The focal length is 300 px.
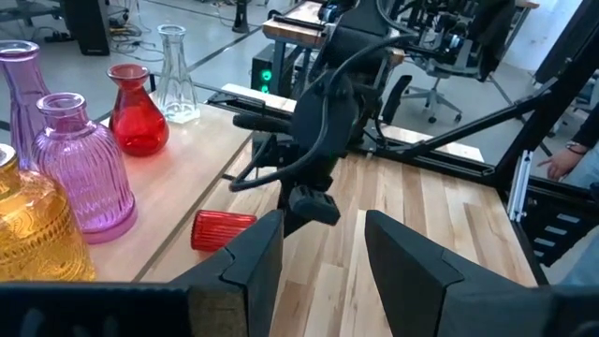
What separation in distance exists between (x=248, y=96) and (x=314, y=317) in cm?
61.0

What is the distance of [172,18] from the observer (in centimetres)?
433.0

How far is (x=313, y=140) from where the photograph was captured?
300mm

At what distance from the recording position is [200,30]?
4138 mm

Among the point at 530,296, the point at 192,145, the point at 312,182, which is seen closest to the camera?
the point at 530,296

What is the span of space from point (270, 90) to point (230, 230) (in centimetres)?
182.6

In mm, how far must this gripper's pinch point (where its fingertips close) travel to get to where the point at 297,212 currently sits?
220

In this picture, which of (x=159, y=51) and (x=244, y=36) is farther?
(x=244, y=36)

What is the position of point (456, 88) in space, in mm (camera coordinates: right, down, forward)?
(1934, -1033, 3762)

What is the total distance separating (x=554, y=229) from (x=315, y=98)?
778 millimetres

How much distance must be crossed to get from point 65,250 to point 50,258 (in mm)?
11

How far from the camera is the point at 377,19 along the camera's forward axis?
0.348 metres

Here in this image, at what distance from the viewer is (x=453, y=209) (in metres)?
0.631

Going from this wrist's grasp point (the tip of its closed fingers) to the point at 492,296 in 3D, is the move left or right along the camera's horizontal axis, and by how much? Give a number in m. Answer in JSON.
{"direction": "right", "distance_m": 0.020}

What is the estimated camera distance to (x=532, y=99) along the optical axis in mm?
595

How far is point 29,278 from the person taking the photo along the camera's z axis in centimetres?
18.9

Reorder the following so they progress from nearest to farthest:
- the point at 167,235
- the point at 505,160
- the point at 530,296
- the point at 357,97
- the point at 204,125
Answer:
the point at 530,296 → the point at 167,235 → the point at 357,97 → the point at 204,125 → the point at 505,160

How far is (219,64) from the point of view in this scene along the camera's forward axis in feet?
10.879

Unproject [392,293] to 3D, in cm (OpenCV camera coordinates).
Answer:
(2.5, 3.4, 8.3)

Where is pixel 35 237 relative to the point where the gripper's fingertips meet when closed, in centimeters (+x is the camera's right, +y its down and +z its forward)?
(-17.1, 2.1, 7.1)

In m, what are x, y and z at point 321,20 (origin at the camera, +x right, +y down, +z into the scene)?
(0.115, -0.863, 1.725)

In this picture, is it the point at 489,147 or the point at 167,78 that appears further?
the point at 489,147

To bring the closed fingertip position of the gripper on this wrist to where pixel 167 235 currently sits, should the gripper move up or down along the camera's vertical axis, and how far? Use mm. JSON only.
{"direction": "down", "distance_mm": 44}

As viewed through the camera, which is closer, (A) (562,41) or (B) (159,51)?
(B) (159,51)

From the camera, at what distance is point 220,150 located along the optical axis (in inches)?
16.61

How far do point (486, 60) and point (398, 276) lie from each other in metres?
3.390

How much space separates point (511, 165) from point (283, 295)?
1.947 ft
